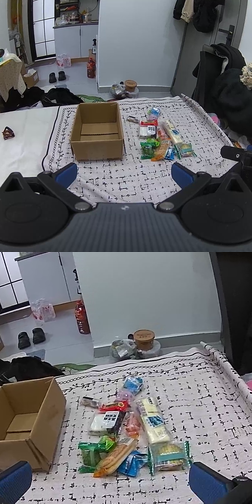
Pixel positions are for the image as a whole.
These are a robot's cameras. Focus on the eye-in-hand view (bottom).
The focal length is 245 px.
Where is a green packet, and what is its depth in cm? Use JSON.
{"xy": [93, 450], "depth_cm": 43.4}
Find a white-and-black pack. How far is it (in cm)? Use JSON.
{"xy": [106, 423], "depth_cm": 49.5}
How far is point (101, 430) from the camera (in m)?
0.497
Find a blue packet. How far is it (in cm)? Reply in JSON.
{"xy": [130, 463], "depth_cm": 41.1}
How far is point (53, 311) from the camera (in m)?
2.426
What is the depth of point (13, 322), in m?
2.702
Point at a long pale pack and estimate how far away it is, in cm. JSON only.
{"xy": [153, 419], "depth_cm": 47.2}
